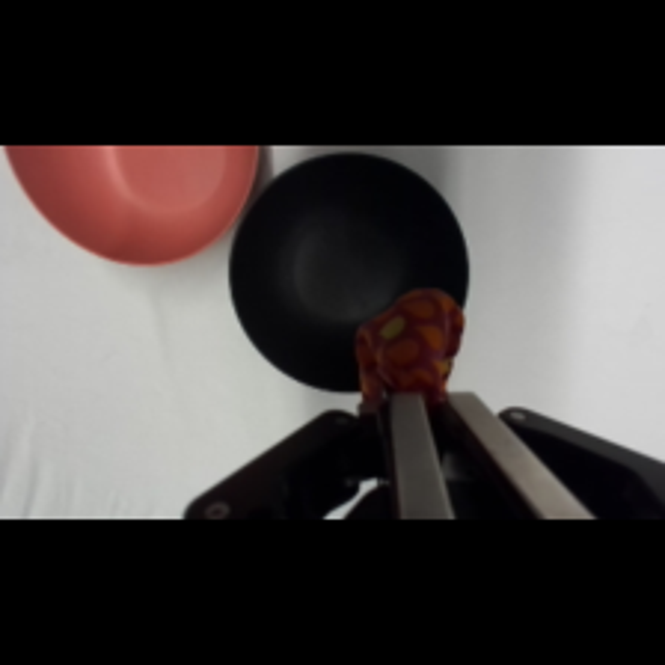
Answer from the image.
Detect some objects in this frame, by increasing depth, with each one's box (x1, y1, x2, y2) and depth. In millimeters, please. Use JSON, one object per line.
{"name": "red bowl", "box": [6, 145, 258, 264], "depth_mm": 303}
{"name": "black bowl", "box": [232, 154, 469, 392], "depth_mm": 310}

